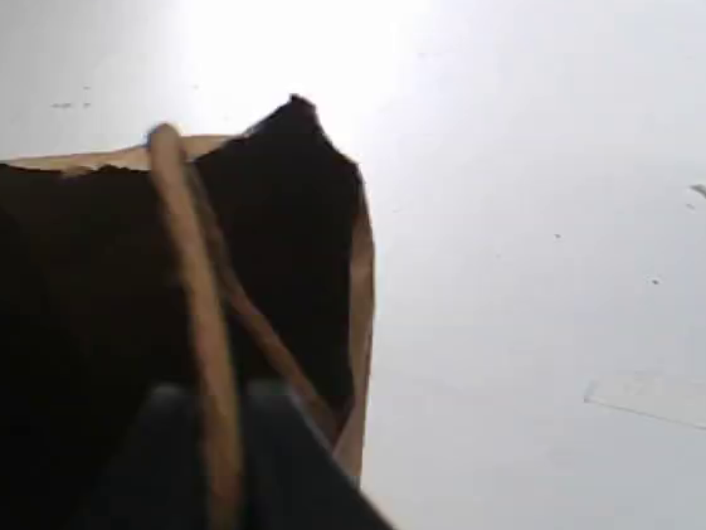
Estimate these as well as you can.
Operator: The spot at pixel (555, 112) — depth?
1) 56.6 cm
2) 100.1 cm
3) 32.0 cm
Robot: 1
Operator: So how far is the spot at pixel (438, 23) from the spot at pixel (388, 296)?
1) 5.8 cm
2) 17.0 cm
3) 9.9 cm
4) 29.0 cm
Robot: 2
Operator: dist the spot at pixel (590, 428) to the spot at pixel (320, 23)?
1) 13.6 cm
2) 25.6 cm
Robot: 2
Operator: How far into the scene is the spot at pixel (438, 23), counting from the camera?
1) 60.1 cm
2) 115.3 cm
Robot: 1
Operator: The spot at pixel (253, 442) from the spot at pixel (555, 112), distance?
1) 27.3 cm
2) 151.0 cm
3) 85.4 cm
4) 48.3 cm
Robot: 4
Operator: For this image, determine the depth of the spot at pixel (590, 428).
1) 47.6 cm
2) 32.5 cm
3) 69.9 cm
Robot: 1
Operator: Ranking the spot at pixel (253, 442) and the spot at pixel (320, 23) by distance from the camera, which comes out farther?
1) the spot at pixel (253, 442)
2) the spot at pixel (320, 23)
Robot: 2
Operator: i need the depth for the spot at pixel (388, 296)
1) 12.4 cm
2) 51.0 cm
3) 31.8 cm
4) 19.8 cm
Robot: 2
